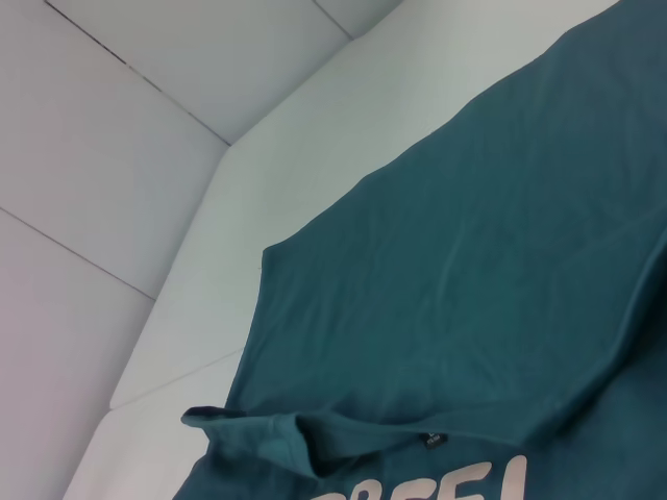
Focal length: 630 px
The shirt located at (500, 261) and the point at (229, 217) are 65.7 cm apart.
Measured point to point, the point at (311, 427) and the point at (132, 146) are 84.9 cm apart.
From the viewpoint of this photo, the point at (172, 230) is 116.2 cm away.
In camera coordinates, the point at (311, 427) has a depth of 45.2 cm.
The point at (132, 146) sits 115.4 cm from the camera.
The distance from the camera to the shirt located at (500, 261) is 44.7 cm.
A string stretched from the point at (120, 240) to the point at (172, 230) would measure 10.3 cm.
The distance between the camera and the point at (187, 142) comes out to 124.0 cm.
